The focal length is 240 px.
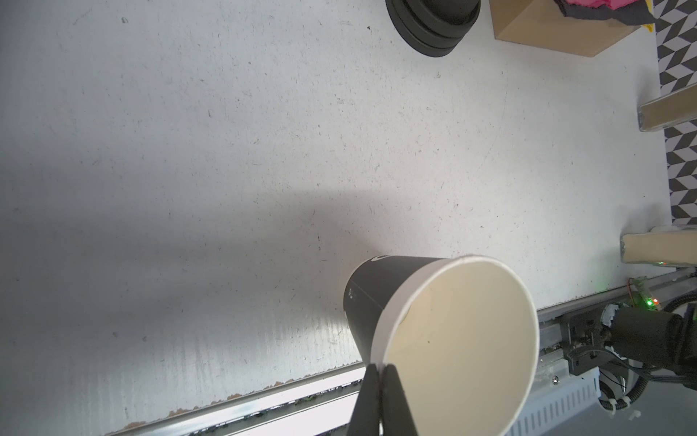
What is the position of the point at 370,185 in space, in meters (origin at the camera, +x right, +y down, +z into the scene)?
(-0.004, -0.045, 0.223)

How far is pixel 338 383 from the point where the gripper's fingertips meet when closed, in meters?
0.13

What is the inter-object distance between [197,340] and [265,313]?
0.147 ft

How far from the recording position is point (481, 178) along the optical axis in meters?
0.28

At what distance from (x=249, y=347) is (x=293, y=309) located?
38 millimetres

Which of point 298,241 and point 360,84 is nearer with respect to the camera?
point 298,241

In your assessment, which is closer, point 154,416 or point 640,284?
point 154,416

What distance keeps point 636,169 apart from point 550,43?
0.887ft

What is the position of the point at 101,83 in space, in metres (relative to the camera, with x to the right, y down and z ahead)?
(-0.174, -0.092, 0.155)

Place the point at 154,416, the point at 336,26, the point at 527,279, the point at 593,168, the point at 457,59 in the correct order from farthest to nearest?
the point at 593,168
the point at 527,279
the point at 457,59
the point at 336,26
the point at 154,416

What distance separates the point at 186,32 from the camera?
175mm

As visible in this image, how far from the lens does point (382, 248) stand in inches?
8.83

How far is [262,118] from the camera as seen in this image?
191 millimetres

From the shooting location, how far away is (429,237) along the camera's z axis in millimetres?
245

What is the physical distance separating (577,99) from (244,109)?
0.45m

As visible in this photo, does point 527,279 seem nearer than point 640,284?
Yes

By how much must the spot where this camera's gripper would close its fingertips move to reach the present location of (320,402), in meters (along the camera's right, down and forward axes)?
(-0.044, 0.073, 0.101)

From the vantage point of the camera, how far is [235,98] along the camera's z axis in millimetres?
184

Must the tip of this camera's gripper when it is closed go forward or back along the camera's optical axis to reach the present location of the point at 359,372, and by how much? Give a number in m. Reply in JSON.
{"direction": "forward", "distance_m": 0.113}

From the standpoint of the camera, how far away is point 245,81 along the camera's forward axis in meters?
0.19

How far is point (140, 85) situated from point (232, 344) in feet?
0.58

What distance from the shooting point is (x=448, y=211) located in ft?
0.84

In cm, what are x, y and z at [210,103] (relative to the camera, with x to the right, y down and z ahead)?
(-12.1, -9.2, 17.8)

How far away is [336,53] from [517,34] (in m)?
0.23

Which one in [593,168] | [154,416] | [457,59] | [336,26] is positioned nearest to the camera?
[154,416]

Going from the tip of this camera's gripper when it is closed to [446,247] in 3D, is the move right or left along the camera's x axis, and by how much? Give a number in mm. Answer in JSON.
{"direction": "right", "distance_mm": 75}

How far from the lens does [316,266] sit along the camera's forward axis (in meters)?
0.20
